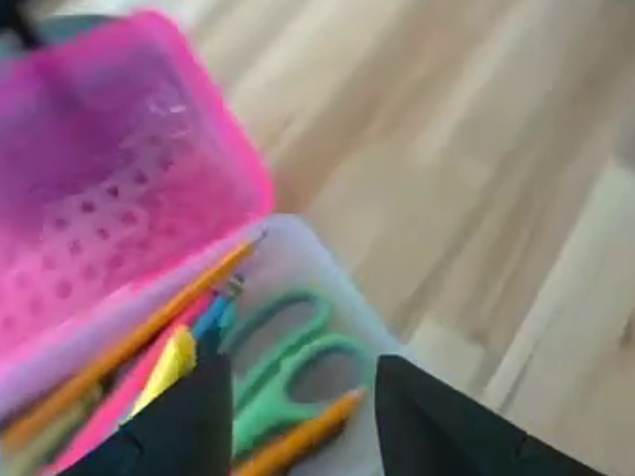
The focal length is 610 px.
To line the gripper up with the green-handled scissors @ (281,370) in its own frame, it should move 0.1 cm to the right and 8.8 cm down.
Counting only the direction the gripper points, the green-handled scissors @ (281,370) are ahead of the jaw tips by 17.0 cm.
